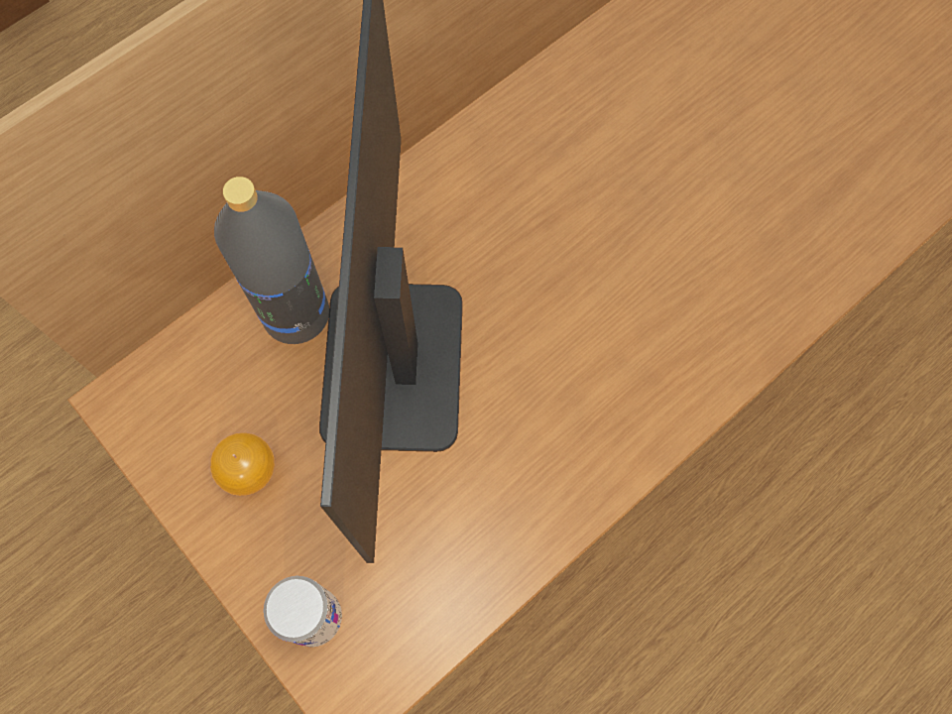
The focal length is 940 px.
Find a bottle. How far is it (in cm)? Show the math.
Location: (271, 262)
Opposite edges: (235, 277), (305, 242)
Apparent span = √((305 − 235)² + (277 − 242)²) = 78 px
True span ≈ 8.4 cm
Depth = focal length × true span / apparent span = 940 × 8.4 / 78 = 101.2 cm
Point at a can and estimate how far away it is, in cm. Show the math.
Location: (301, 612)
Opposite edges: (293, 642), (313, 580)
Apparent span = √((313 − 293)² + (642 − 580)²) = 65 px
True span ≈ 6.3 cm
Depth = focal length × true span / apparent span = 940 × 6.3 / 65 = 91.1 cm
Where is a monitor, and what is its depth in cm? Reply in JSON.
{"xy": [381, 319], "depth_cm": 96.2}
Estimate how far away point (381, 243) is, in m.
0.974
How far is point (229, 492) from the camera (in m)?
1.088
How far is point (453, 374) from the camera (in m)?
1.168
